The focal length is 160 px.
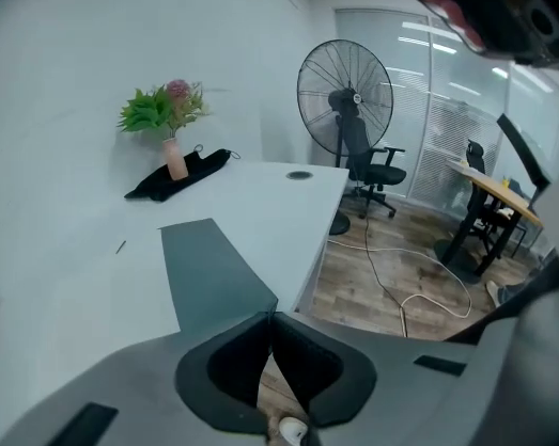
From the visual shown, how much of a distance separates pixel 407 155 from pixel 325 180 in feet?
6.815

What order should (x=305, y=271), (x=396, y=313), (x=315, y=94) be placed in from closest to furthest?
(x=305, y=271), (x=396, y=313), (x=315, y=94)

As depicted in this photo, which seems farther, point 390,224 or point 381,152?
point 390,224

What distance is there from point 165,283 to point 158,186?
0.333 metres

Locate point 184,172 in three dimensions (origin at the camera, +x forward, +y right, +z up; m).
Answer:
(0.458, -0.299, 0.167)

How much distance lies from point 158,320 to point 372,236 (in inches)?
61.65

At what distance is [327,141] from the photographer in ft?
3.538

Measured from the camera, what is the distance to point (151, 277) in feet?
0.474

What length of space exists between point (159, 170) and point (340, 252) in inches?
47.96

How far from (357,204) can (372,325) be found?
139.2 centimetres

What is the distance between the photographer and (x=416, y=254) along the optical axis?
1.157 m

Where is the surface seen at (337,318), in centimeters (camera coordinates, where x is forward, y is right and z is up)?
(79.8, 33.1, -52.7)

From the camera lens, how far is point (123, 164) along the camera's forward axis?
36.1 cm

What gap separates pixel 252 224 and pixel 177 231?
117mm

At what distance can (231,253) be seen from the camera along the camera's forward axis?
0.179m

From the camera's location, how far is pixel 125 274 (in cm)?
14.5

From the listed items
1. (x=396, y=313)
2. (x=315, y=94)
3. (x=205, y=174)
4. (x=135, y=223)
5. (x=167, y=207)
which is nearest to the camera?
(x=135, y=223)

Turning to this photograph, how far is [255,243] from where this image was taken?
0.631 feet

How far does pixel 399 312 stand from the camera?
0.784 m

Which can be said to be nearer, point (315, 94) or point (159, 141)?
point (159, 141)

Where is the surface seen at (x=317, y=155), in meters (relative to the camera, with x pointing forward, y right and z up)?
(2.085, 0.518, 0.907)

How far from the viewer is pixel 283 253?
0.583 ft

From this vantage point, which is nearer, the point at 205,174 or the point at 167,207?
the point at 167,207
